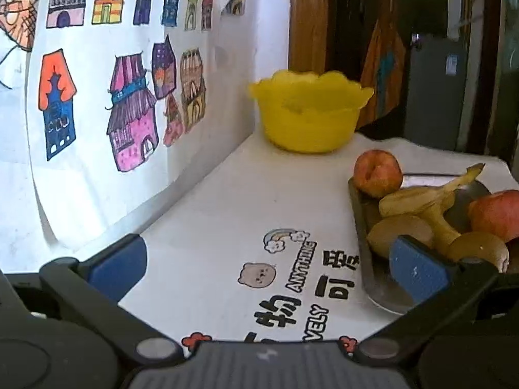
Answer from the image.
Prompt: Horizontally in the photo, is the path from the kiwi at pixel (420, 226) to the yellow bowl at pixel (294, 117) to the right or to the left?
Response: Left

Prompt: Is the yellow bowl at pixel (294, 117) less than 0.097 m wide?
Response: No

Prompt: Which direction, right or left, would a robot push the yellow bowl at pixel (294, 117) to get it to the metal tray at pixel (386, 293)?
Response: Right

